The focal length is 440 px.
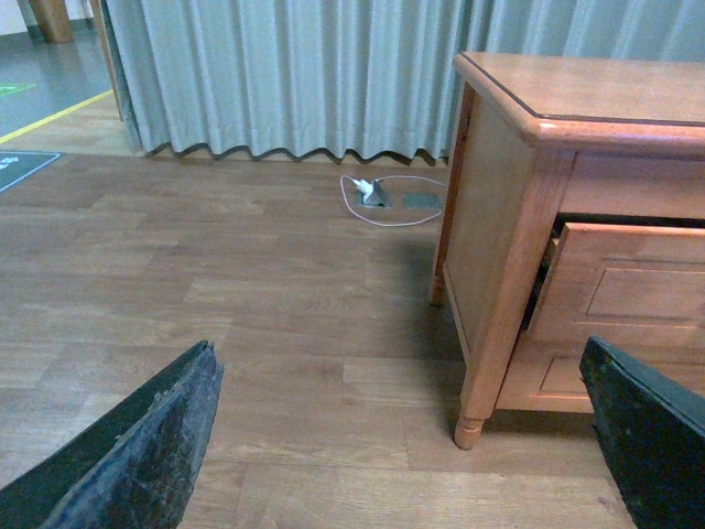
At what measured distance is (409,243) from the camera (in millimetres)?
1244

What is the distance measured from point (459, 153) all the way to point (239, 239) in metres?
0.698

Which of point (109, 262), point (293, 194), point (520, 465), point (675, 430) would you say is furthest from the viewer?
point (293, 194)

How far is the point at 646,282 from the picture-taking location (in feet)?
1.584

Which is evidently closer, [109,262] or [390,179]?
[109,262]

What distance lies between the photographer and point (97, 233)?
1.239 m

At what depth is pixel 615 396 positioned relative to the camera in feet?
0.286

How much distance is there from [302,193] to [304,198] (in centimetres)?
4.2

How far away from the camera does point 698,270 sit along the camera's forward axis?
0.471 m

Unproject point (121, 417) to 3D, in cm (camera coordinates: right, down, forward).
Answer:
(-3.8, 2.4, 7.2)

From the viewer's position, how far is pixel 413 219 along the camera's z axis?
4.466ft

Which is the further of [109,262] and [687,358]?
[109,262]

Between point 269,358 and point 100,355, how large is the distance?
329 mm

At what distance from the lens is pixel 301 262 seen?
114.1 centimetres

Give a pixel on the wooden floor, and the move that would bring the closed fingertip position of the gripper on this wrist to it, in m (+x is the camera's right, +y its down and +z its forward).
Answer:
(220, 310), offset (-0.300, 0.066, 0.874)

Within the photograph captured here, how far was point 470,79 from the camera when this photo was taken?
0.596 m

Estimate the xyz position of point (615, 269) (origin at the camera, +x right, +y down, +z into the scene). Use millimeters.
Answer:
(286, -2, 475)

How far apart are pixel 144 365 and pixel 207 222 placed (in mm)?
579
